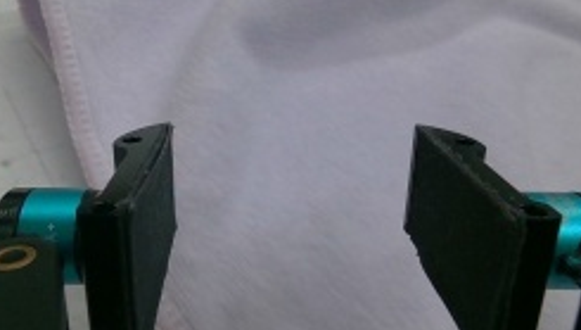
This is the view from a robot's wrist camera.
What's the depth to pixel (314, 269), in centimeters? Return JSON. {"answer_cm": 14.1}
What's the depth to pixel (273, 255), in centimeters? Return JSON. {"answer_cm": 13.8}
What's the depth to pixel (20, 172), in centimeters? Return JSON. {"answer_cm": 13.1}
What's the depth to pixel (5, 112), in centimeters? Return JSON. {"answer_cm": 14.1}
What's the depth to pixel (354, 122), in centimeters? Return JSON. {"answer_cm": 18.1}
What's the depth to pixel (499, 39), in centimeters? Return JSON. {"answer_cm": 24.5}
